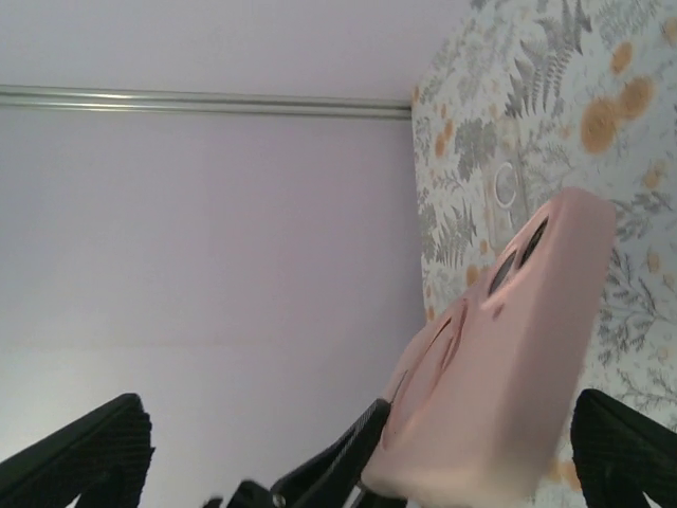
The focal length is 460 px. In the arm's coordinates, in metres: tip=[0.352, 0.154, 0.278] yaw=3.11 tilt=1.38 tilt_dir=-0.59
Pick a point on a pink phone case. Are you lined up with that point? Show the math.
Pink phone case: at (482, 385)
Where the gripper would land if it went straight down: (455, 414)
Gap right in the image ~ 0.008 m
Gap up in the image ~ 0.007 m
Image right, in the arm's axes = (cos(yaw), sin(yaw)) = (cos(3.11), sin(3.11)) = (-1.000, 0.032)
Image up, in the arm's axes = (-sin(yaw), cos(yaw)) = (-0.032, -1.000)
Move = gap right * image right + gap up * image up = 0.008 * (-1.000, 0.032) + 0.007 * (-0.032, -1.000) = (-0.008, -0.007) m
New position = tip + move = (0.352, 0.154) + (-0.008, -0.007) = (0.344, 0.147) m
Distance to move = sqrt((-0.008)**2 + (-0.007)**2) = 0.011 m
Lined up (within 0.02 m)? 0.011 < 0.02, so yes
